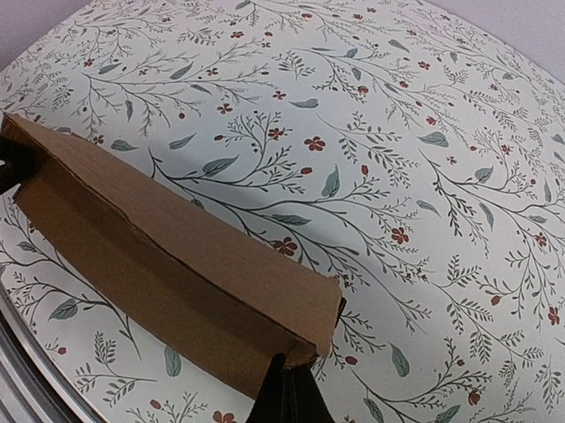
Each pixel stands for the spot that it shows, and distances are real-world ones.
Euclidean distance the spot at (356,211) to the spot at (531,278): 17.9 cm
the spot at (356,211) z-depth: 22.8 cm
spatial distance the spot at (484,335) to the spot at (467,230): 8.9 cm
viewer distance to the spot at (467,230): 22.3 cm
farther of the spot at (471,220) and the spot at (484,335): the spot at (471,220)
